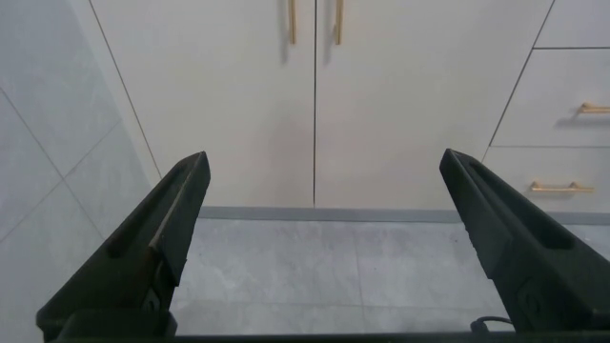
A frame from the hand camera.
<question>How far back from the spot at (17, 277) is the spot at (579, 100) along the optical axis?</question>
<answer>~0.175 meters</answer>
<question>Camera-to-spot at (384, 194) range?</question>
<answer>~0.845 meters</answer>
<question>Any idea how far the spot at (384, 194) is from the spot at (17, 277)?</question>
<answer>~0.760 meters</answer>
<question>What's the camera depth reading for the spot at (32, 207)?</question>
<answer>~0.476 meters</answer>
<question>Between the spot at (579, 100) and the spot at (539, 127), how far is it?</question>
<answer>~0.082 meters</answer>
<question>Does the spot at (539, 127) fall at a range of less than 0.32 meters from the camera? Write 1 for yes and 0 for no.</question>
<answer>0</answer>
